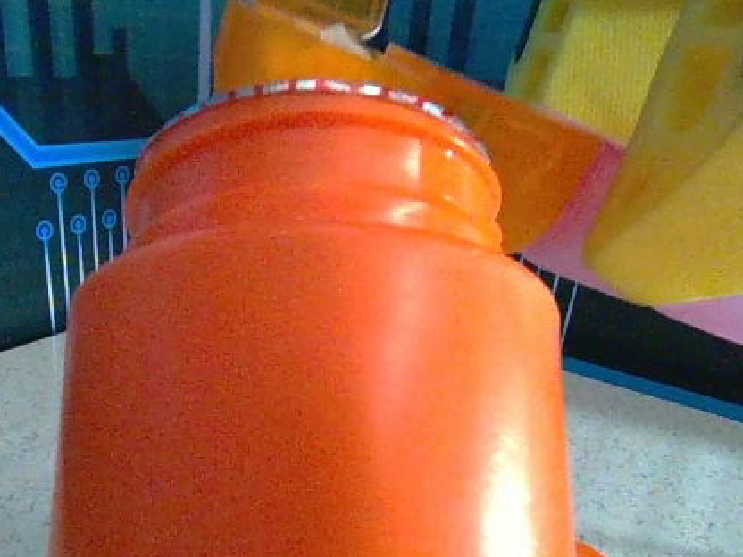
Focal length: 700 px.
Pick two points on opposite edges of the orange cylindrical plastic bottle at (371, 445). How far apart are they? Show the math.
Real size ≈ 4.5 cm
Edges: (61, 445), (565, 445)
Size in pixels = 565 - 61 = 504 px
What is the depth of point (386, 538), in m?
0.051
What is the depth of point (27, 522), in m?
0.376
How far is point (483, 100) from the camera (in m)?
0.100
